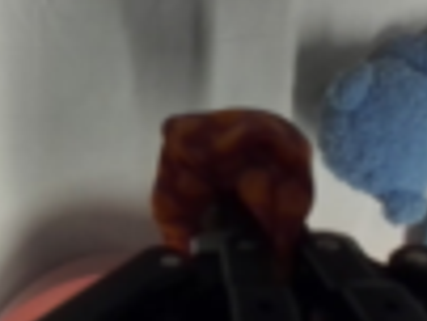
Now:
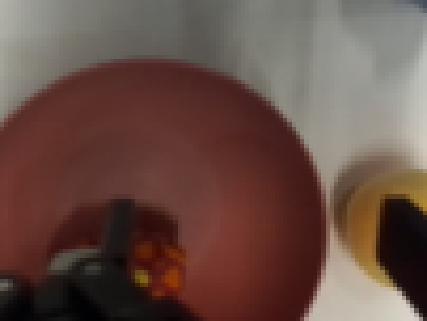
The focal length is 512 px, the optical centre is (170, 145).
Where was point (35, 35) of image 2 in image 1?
[9, 211]
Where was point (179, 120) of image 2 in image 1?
hidden
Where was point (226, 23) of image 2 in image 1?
hidden
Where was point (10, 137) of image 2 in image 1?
out of view
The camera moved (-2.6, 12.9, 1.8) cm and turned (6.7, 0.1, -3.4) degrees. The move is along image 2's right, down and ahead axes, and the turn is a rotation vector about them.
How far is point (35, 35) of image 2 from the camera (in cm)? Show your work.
Match in image 1: (9, 211)
Lens distortion: small
Without the rotation = (9, 211) rotated by (-6.7, -0.1, 3.4) degrees = (-1, 263)
Disparity in y = 263 - 35 = 228 px
Pixels from centre = 263 - 145 = 118 px
Depth = (focal length × move down - pixels from centre × move ahead) / disparity = (512 × 12.9 - 118 × 1.8) / 228 = (6604.8 - 212.4) / 228 = 6392.4 / 228 = 28.0 cm
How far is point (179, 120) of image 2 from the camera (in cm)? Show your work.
Match in image 1: hidden, so can't triangulate
Estimated depth ≈ 28.1 cm
